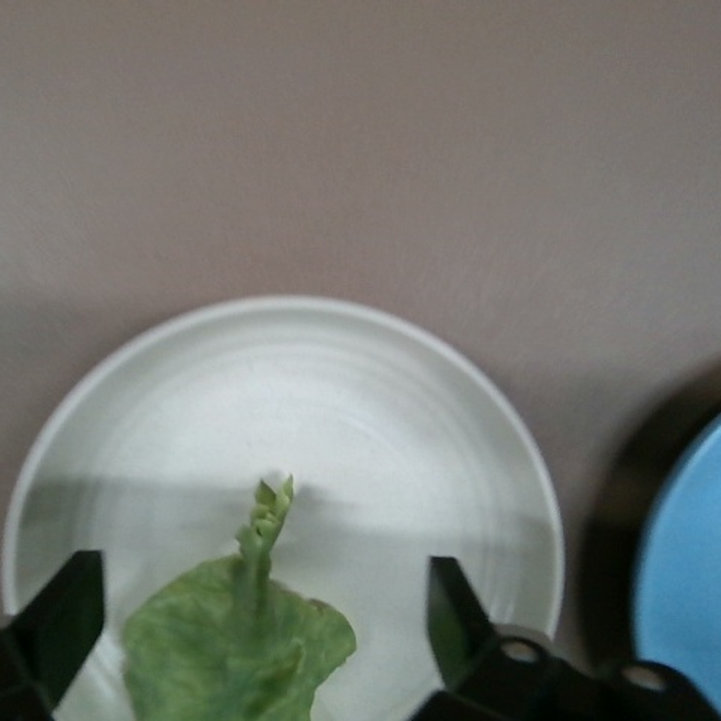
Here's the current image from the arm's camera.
**Question:** Right or left: which way to slide the gripper toward the crinkled green lettuce near x=224, y=646?
**Answer:** Left.

**Question:** My fingers vs the blue plate near x=708, y=574: how far apart, left to right?
**Answer:** Right by 6.7 inches.

**Question:** Depth of the blue plate near x=708, y=574 from the viewer?
**Answer:** 9.0 inches.

**Question:** Suppose you drive the end effector forward by 2 inches. Would you still come up short of the crinkled green lettuce near x=224, y=646?
**Answer:** No.

